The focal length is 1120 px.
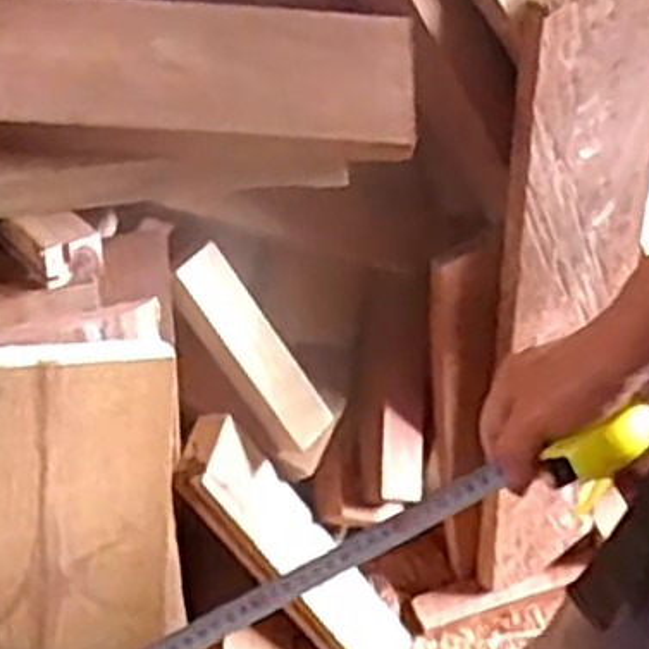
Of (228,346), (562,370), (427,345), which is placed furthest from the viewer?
(427,345)

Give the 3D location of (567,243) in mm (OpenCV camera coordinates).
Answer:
(234, -79, 1102)

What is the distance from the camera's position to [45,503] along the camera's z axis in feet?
2.929

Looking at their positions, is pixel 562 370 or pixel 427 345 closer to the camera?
pixel 562 370

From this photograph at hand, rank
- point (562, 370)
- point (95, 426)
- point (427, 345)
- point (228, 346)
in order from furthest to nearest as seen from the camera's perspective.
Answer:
1. point (427, 345)
2. point (228, 346)
3. point (95, 426)
4. point (562, 370)

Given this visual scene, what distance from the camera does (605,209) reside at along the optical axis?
3.637 ft

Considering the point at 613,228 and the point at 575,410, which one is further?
the point at 613,228

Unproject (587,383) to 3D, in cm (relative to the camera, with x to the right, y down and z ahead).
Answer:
(14.7, 3.2, 64.4)

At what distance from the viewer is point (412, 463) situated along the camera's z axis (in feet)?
3.974

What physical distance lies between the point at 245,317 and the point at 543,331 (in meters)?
0.302

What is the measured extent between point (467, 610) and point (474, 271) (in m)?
0.462

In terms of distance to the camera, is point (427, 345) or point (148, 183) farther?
point (427, 345)

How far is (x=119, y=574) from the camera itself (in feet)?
3.062

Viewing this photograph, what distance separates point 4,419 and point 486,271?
49.0 cm

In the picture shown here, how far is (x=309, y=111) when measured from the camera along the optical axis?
0.932 m

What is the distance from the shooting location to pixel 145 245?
40.48 inches

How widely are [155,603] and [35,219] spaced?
342 millimetres

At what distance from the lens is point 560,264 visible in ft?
3.662

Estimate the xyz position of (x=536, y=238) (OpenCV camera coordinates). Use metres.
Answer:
(0.200, -0.083, 1.079)

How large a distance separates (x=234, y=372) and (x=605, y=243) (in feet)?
1.283

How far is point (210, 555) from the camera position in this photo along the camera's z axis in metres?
1.077

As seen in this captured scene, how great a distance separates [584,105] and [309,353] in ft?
1.212

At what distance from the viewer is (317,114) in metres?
0.933
